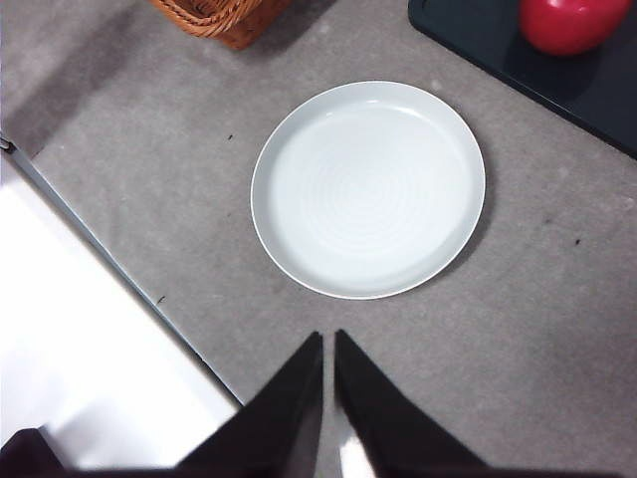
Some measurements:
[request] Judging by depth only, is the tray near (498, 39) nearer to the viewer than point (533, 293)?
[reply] No
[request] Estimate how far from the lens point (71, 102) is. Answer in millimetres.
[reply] 477 mm
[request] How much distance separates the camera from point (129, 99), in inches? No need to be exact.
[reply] 18 in
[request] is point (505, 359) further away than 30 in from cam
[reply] No
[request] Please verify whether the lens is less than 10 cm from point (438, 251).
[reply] No
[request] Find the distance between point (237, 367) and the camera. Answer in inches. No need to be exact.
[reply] 14 in
